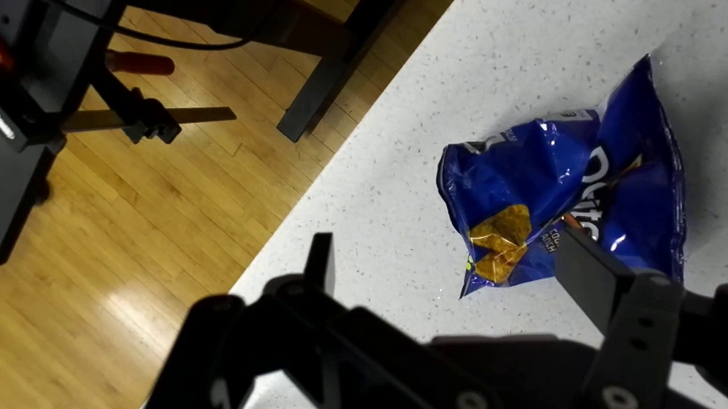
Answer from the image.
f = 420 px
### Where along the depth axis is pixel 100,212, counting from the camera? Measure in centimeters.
156.1

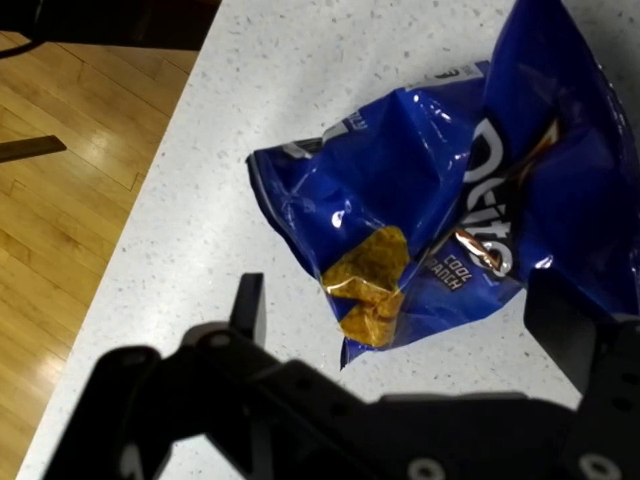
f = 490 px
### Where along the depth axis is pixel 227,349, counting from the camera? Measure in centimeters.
11.2

